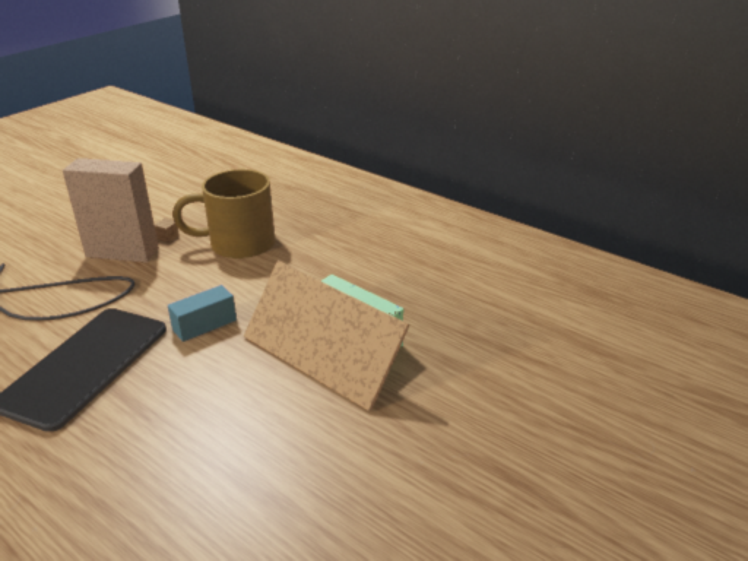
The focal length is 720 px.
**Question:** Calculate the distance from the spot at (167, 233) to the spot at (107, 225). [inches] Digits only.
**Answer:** 2.8

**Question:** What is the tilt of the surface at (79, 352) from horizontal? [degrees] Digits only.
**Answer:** 0

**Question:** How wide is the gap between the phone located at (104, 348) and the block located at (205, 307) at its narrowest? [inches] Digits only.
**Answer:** 0.2

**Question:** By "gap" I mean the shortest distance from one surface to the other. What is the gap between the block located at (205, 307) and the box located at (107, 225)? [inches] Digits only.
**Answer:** 5.3

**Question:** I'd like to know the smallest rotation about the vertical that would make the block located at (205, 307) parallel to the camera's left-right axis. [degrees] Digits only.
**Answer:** 37

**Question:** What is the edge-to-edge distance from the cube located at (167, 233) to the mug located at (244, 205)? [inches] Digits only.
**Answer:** 1.0

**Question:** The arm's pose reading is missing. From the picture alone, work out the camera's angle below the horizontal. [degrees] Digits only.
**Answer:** 33

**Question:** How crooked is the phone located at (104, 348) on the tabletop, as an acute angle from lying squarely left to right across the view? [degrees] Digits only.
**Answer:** 67

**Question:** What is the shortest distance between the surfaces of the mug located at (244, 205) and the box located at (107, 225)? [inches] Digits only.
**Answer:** 0.9

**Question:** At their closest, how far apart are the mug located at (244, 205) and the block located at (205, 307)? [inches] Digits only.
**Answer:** 3.9

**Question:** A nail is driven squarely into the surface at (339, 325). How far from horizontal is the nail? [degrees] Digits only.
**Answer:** 40

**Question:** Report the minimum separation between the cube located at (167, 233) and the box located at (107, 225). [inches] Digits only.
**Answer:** 0.6

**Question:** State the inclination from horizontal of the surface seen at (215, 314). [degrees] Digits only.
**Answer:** 90

